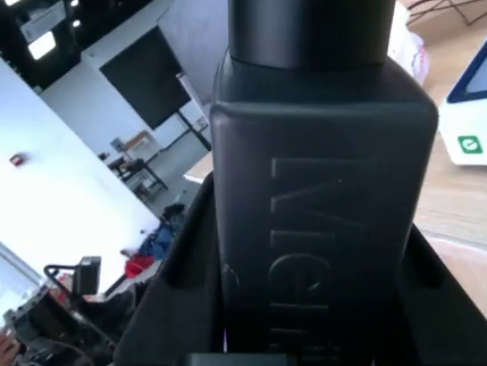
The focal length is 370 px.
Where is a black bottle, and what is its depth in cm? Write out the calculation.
Location: (325, 116)
Edge pixels: (215, 178), (422, 178)
Apparent size = 422 - 215 = 207 px
Real size ≈ 3.4 cm
Depth = focal length · real size / apparent size = 370 · 3.4 / 207 = 6.1 cm
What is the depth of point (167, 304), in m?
0.076
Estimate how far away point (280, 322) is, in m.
0.079
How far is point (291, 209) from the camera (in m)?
0.065
